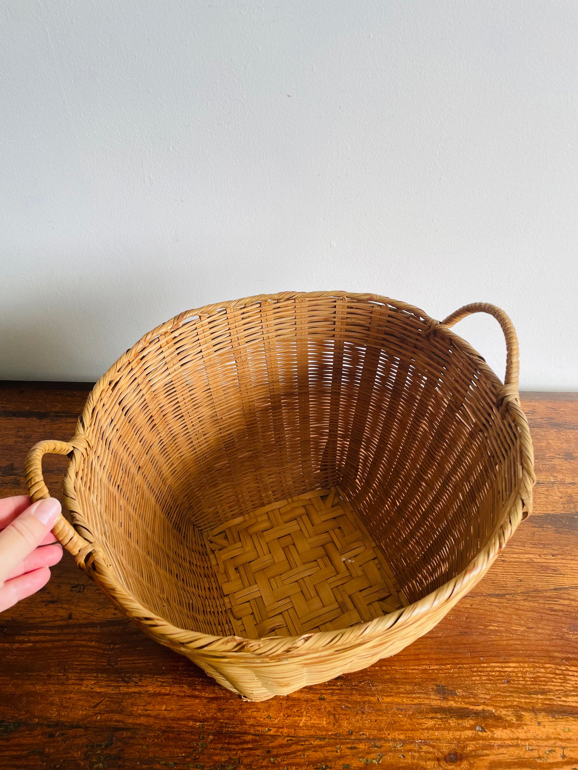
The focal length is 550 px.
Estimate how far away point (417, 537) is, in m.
0.48
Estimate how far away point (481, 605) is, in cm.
47.1
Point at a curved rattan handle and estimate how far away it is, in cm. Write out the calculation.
Location: (42, 490)
Edge pixels: (36, 444), (75, 555)
Size in the image = √((75 - 36)² + (555 - 444)²) = 118 px
Physical size ≈ 6.9 cm
Depth = focal length · physical size / size in the image = 550 · 6.9 / 118 = 32.2 cm
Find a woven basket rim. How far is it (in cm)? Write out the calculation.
Location: (316, 637)
Edge pixels: (65, 541), (532, 480)
Size in the image = √((532 - 65)² + (541 - 480)²) = 471 px
Physical size ≈ 26.7 cm
Depth = focal length · physical size / size in the image = 550 · 26.7 / 471 = 31.2 cm
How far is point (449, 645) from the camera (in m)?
0.45
